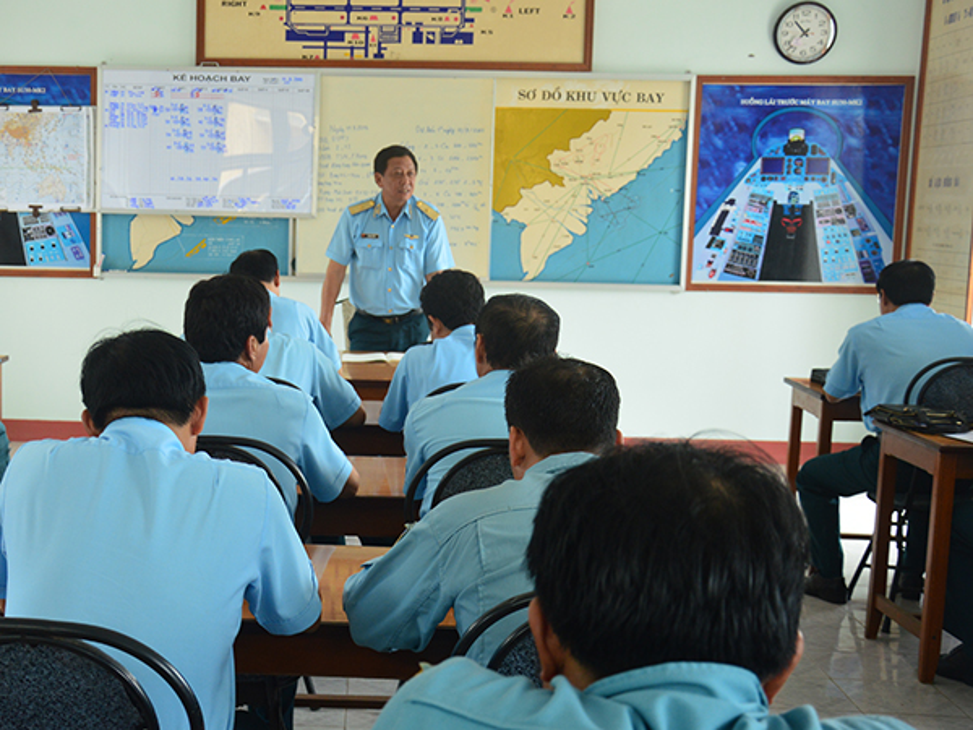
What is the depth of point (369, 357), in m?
4.219
